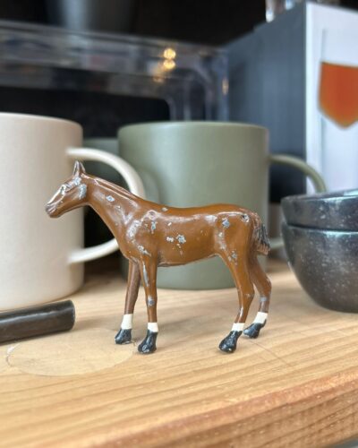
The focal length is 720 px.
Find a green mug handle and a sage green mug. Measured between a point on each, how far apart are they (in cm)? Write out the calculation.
Green mug handle: pixel (304, 170), depth ~ 41.0 cm
Sage green mug: pixel (204, 177), depth ~ 37.8 cm
Offset across the image ~ 5.9 cm
Depth offset = 41.0 - 37.8 = 3.2 cm
Straight-line distance = sqrt(offset across the image**2 + depth offset**2) = sqrt(5.9**2 + 3.2**2) = 6.7 cm
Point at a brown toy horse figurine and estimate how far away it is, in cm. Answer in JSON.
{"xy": [173, 246], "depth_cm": 30.0}
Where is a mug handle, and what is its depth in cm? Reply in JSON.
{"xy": [132, 187], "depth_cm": 34.9}
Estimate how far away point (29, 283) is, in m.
0.344
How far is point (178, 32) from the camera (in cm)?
52.5
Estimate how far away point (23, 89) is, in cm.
46.5
